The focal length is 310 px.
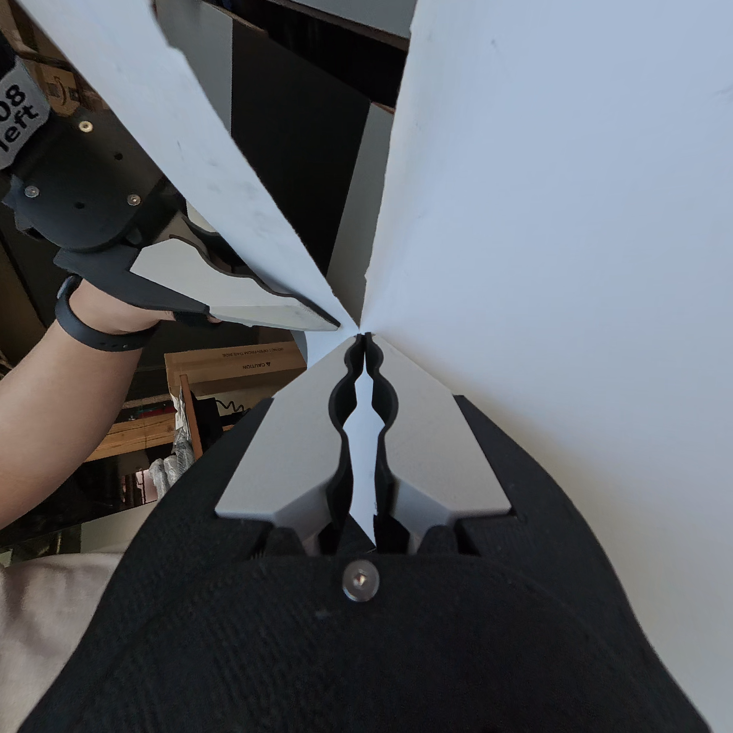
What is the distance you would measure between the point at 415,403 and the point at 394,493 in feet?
0.10

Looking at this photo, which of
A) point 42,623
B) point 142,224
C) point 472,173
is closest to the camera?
point 472,173

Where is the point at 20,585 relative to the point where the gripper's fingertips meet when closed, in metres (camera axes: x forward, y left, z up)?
(0.112, 0.297, -0.202)

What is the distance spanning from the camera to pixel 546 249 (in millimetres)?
83

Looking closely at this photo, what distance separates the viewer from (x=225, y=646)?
43 mm

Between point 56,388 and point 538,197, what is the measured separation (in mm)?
355

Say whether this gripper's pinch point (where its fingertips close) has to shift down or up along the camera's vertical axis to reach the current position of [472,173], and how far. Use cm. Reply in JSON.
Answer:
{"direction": "up", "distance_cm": 4.8}

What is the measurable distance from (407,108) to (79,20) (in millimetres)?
94

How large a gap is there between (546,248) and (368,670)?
97 mm

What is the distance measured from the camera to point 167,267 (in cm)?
15.2

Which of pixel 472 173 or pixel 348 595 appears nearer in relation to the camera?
pixel 348 595

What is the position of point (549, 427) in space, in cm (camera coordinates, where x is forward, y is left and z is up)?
(9.0, -5.3, -1.8)

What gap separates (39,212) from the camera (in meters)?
0.14

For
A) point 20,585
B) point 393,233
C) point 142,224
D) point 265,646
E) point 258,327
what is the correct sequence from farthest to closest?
point 258,327 → point 20,585 → point 142,224 → point 393,233 → point 265,646

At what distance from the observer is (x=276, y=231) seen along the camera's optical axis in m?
0.12

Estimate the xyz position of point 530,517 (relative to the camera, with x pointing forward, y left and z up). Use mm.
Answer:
(63, -34, -31)

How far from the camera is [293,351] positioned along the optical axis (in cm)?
212.9

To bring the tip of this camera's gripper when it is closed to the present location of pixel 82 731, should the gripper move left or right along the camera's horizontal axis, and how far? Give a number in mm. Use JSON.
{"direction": "left", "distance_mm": 32}

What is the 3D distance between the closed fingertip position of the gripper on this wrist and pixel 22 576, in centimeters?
38.5

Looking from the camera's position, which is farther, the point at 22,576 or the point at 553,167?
the point at 22,576

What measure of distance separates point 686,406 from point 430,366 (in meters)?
0.07

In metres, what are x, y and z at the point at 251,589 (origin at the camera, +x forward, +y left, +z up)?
(0.049, 0.018, -0.036)

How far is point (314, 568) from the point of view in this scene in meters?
0.05

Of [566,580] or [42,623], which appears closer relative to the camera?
[566,580]

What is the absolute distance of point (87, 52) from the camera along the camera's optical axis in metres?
0.08

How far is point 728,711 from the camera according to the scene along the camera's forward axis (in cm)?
6.5

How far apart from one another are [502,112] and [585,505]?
0.367 feet
